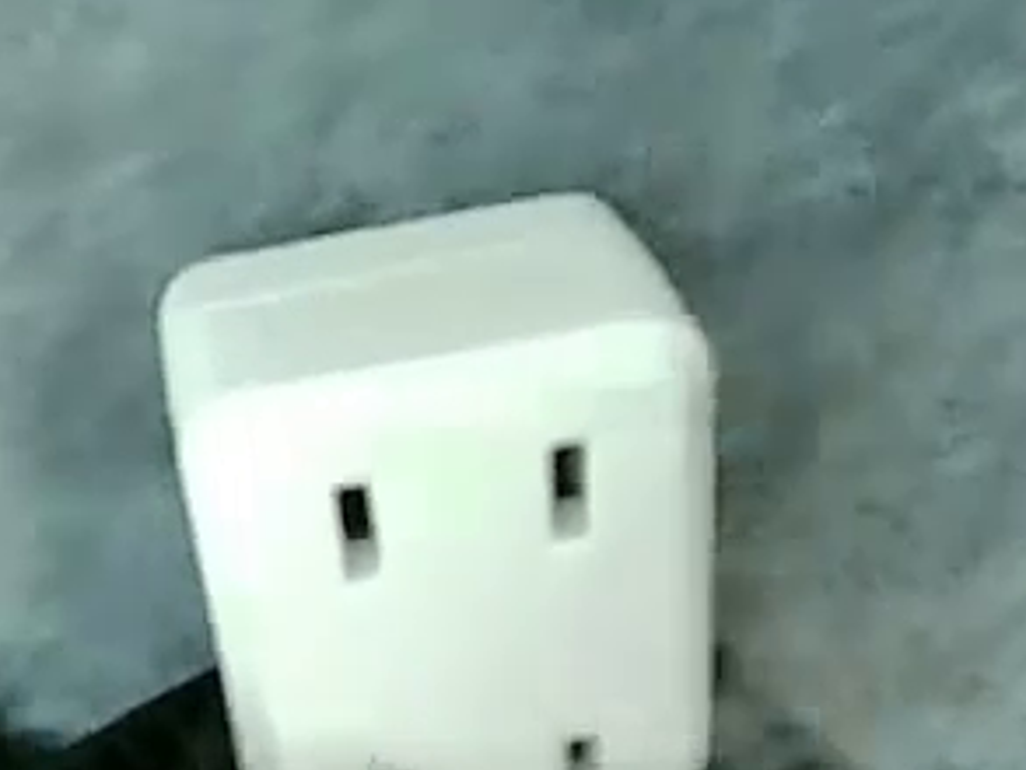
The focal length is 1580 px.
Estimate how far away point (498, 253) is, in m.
0.092
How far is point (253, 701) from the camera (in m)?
0.097
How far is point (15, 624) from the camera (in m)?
0.116
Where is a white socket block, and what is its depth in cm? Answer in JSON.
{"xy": [432, 554], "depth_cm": 9.0}
